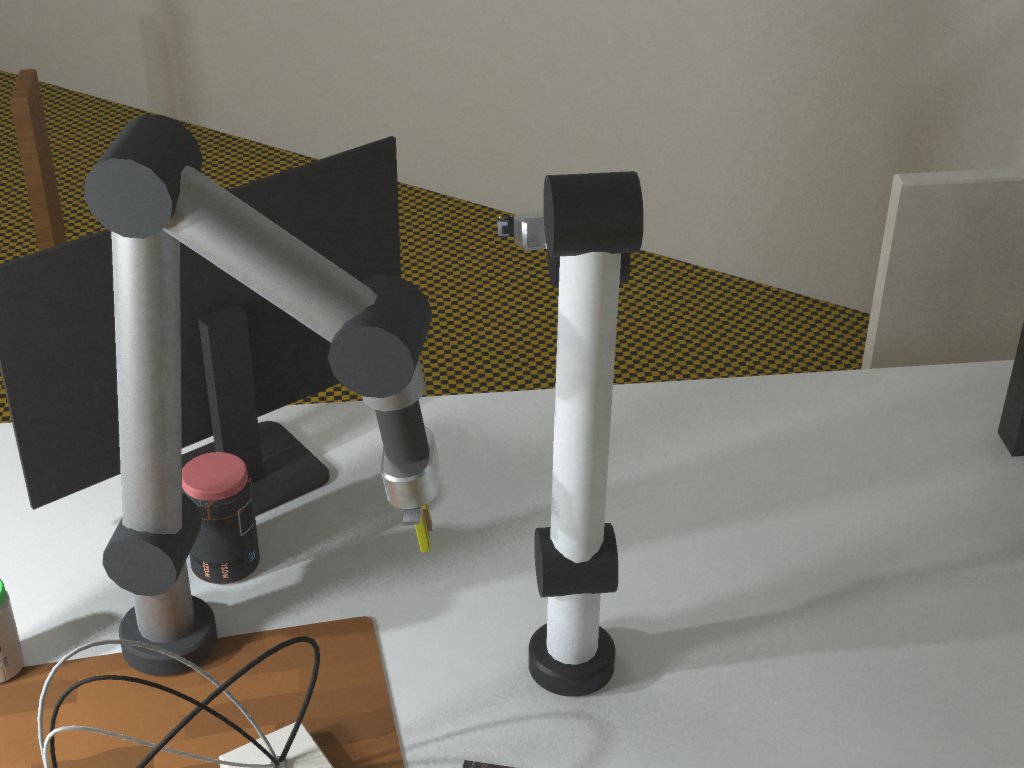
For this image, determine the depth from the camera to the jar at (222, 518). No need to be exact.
1.9 m

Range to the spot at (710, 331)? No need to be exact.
3.6 m

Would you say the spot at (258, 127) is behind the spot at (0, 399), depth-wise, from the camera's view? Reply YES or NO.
YES

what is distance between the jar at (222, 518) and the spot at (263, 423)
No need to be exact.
0.3 m

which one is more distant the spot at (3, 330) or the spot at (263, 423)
The spot at (263, 423)

